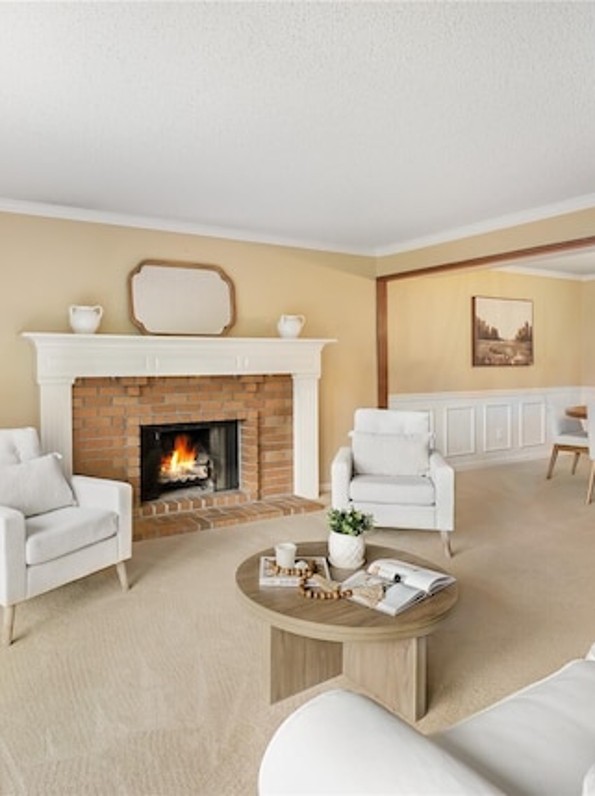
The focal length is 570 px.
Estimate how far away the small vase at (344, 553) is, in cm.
231.4
